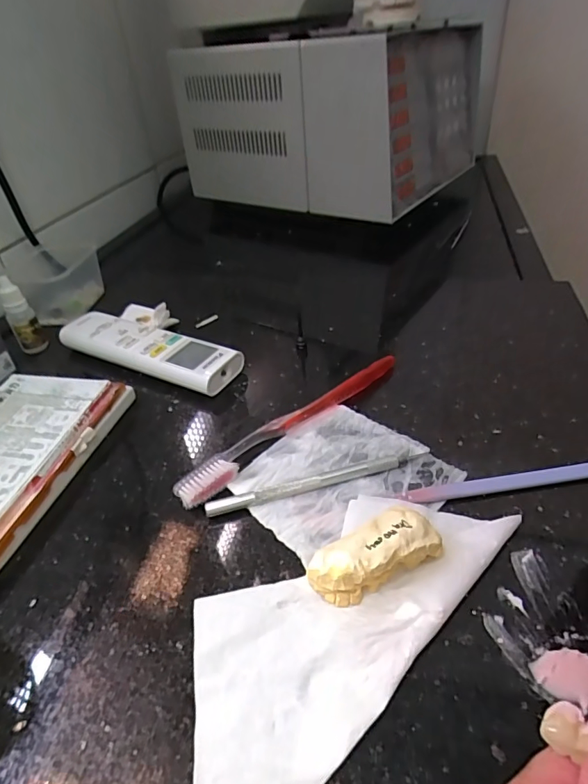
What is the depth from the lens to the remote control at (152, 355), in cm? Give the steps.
Edge pixels: (69, 322), (235, 377)
Actual size parallel to the image plane ≈ 15.0 cm
Size in the image = √((235 − 69)² + (377 − 322)²) = 175 px
Focal length ≈ 460 px
Distance = focal length × actual size ÷ size in the image = 460 × 15.0 ÷ 175 = 39.4 cm
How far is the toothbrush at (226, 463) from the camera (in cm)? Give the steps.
Edge pixels: (181, 501), (388, 356)
Actual size parallel to the image plane ≈ 17.3 cm
Size in the image = √((388 − 181)² + (501 − 356)²) = 253 px
Distance = focal length × actual size ÷ size in the image = 460 × 17.3 ÷ 253 = 31.5 cm
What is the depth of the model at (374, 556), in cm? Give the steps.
Edge pixels: (313, 590), (430, 522)
Actual size parallel to the image plane ≈ 6.3 cm
Size in the image = √((430 − 313)² + (590 − 522)²) = 135 px
Distance = focal length × actual size ÷ size in the image = 460 × 6.3 ÷ 135 = 21.5 cm
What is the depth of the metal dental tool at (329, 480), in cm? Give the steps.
Edge pixels: (205, 511), (427, 454)
Actual size parallel to the image plane ≈ 13.5 cm
Size in the image = √((427 − 205)² + (511 − 454)²) = 229 px
Distance = focal length × actual size ÷ size in the image = 460 × 13.5 ÷ 229 = 27.1 cm
